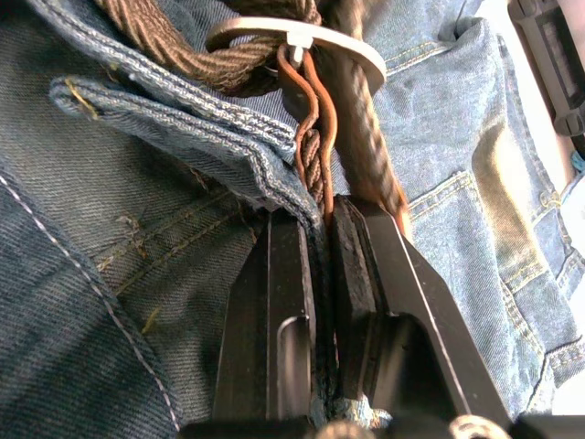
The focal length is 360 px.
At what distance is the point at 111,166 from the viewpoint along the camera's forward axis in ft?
0.341

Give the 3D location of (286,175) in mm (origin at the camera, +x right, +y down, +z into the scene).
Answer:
(-2, -9, 80)

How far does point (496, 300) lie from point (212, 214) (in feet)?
0.625

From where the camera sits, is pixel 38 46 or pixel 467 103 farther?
pixel 467 103

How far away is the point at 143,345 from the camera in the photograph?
3.69 inches

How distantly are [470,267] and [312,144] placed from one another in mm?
178

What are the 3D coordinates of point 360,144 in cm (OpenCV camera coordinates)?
(1.6, -1.7, 8.7)

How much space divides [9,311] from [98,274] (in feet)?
0.065

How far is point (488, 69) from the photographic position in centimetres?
23.9

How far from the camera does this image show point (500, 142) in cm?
25.2

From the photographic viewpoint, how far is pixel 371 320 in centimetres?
6.0

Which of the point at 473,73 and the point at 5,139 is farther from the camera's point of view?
the point at 473,73

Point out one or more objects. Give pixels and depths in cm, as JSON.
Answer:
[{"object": "silver rectangular buckle", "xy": [297, 41], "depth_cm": 8.2}, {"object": "brown woven braided belt", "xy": [361, 155], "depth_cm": 8.8}]

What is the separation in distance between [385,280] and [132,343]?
6.9 cm

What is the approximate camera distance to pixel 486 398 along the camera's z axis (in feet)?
0.177

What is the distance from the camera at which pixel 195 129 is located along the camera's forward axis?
7.3cm

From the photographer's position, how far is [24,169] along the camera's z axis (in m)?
0.091

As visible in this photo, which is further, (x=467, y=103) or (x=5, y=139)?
(x=467, y=103)
